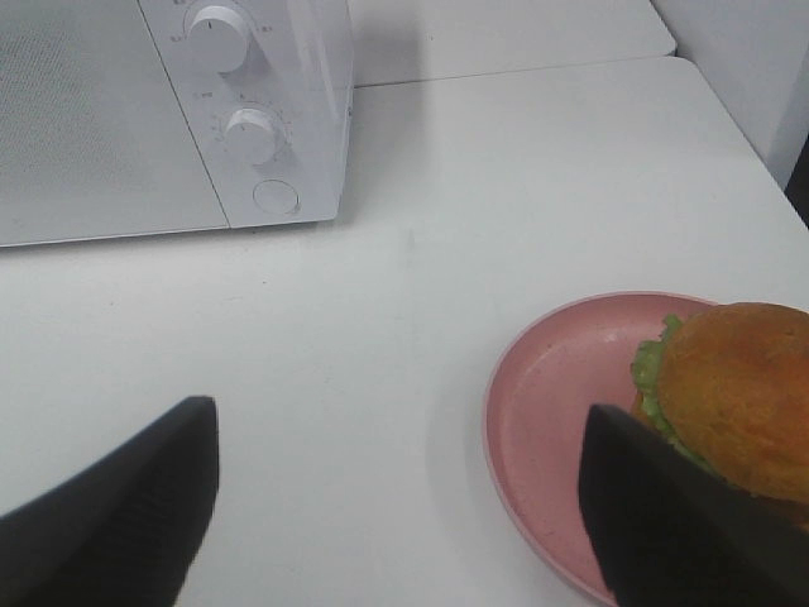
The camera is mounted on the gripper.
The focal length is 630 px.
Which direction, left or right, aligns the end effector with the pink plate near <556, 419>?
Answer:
right
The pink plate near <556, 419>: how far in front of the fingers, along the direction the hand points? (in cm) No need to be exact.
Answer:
24 cm
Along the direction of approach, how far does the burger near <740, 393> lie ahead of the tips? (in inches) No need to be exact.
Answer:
5 in
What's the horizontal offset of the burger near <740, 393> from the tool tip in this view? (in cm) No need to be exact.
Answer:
right by 14 cm
